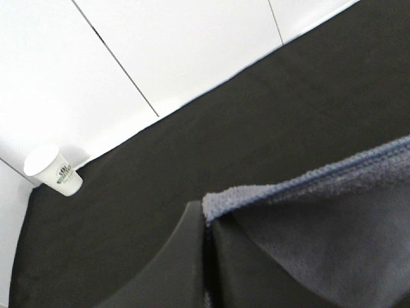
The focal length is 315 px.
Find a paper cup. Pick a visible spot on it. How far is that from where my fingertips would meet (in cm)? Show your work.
Where the fingertips would meet: pixel (203, 222), depth ≈ 12.1 cm
Paper cup: pixel (55, 170), depth ≈ 75.3 cm
Forward = object depth - fingertip depth = 75.3 - 12.1 = 63.2 cm
Right of the fingertips ≈ -35.1 cm
Down from the fingertips ≈ 4.2 cm
Straight-line distance = √(forward² + right² + down²) = √(63.2² + (-35.1)² + 4.2²) = 72.4 cm
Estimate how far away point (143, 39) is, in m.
0.727
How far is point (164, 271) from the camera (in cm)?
7.3
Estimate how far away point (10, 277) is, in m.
0.692
